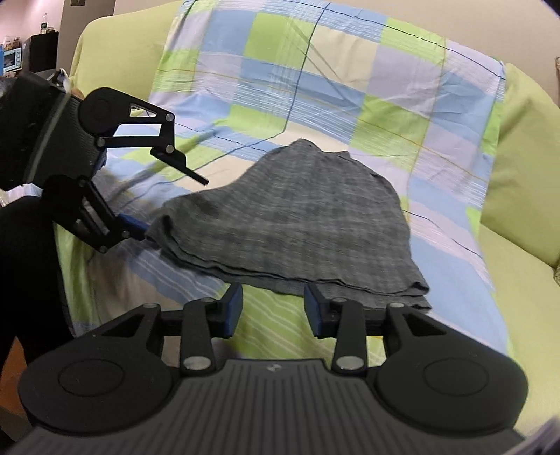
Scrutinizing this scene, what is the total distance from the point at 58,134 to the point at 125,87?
84.7 centimetres

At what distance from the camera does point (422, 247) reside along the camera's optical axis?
0.313 meters

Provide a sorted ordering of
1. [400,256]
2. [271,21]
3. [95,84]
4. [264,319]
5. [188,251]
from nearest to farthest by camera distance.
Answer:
[264,319] < [188,251] < [400,256] < [271,21] < [95,84]

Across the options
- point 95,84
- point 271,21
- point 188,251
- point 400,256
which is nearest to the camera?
point 188,251

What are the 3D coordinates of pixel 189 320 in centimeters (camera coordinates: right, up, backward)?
(-2.7, -3.1, -7.9)

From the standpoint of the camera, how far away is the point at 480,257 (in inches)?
13.15

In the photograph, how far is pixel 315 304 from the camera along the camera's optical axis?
0.105m

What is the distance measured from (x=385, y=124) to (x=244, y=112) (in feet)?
1.196

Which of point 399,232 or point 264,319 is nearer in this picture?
point 264,319

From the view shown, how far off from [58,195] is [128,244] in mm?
87

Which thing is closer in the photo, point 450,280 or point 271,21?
point 450,280

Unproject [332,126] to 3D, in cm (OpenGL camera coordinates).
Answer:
(14.6, 24.0, -59.9)

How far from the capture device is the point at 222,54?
613 millimetres

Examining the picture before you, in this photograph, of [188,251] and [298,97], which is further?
[298,97]

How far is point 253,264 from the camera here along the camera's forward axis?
0.232 metres

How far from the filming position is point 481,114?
0.423 metres

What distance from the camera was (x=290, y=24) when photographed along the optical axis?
52.4 centimetres

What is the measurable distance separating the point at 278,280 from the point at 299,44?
0.588 meters

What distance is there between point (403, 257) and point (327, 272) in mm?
108

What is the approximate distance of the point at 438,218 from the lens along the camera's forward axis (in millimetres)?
405

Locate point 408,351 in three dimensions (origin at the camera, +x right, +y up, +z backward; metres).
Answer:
(0.035, -0.032, -0.056)

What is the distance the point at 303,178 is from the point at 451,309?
0.827 ft

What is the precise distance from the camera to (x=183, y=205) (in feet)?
0.891
